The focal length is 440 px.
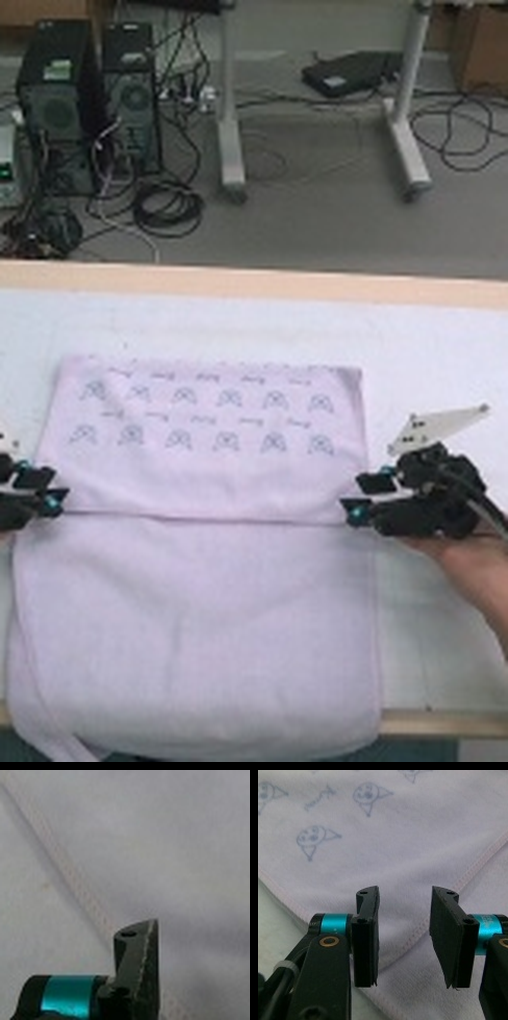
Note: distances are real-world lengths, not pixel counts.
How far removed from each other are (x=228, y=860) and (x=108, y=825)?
1.84 inches

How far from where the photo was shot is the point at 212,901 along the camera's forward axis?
14.0 cm

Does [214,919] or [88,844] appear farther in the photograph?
[88,844]

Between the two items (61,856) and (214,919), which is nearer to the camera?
(214,919)

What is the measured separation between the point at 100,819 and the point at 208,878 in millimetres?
49

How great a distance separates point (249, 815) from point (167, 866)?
0.116 ft

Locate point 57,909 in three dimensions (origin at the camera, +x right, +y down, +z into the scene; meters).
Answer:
(-0.022, 0.005, 0.154)

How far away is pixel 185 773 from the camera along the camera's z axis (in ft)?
0.57

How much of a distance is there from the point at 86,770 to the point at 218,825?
0.06 metres

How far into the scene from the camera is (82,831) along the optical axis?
0.553 ft

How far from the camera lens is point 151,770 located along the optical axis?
17.8 centimetres

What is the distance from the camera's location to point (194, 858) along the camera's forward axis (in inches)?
5.99

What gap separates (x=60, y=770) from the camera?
0.19m

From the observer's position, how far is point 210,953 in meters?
0.13

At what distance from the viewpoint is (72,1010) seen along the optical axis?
7.8 centimetres

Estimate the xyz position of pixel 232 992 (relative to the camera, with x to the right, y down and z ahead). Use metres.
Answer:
(0.031, 0.028, 0.124)

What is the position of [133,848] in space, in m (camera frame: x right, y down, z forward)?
(0.003, -0.016, 0.160)

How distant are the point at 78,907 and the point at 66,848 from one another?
1.00 inches

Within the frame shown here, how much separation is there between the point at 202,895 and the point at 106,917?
1.26 inches

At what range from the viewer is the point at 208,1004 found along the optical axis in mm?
123
